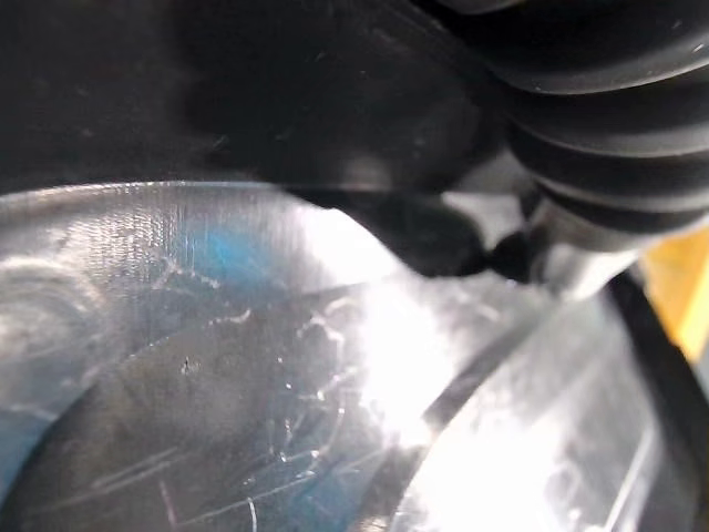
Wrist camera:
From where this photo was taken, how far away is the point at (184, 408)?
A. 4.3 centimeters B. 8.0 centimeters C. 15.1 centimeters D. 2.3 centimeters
B.
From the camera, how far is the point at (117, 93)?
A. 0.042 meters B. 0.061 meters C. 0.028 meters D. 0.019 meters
B.
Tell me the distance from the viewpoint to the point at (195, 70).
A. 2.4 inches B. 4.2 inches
A.
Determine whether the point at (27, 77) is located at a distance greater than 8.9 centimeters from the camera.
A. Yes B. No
B.
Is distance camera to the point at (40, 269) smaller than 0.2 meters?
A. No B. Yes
B.
